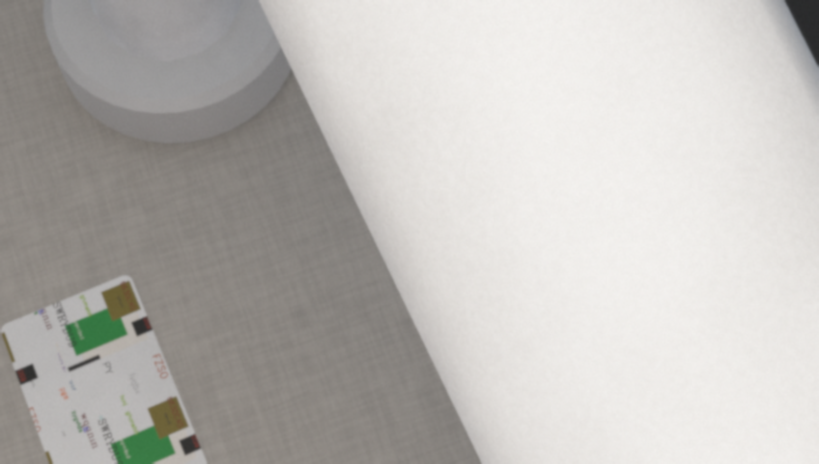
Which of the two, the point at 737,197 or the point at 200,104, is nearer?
the point at 737,197

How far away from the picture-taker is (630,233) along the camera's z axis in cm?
16.1

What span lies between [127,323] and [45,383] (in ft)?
0.126

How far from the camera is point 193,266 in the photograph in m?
0.595

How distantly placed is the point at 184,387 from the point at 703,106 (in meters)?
0.436

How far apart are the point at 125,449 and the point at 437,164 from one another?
42.2 centimetres

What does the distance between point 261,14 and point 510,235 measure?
17.59 inches

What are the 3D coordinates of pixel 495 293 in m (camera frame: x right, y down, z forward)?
(0.010, 0.007, 0.168)

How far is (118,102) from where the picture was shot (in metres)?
0.586

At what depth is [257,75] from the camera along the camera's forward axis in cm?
59.2

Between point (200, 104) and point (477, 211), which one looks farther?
point (200, 104)

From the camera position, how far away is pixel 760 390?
159mm

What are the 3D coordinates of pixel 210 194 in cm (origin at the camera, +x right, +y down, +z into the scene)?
(-8.0, -1.5, 60.7)

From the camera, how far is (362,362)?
0.580 m

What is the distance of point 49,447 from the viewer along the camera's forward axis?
567 millimetres

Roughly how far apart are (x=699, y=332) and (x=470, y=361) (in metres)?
0.028

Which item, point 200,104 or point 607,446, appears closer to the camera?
point 607,446

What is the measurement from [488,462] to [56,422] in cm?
41.7

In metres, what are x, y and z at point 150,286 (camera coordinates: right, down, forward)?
(-0.102, 0.021, 0.592)

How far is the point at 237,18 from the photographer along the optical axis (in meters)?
0.597

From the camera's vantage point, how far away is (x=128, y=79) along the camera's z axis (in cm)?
58.7
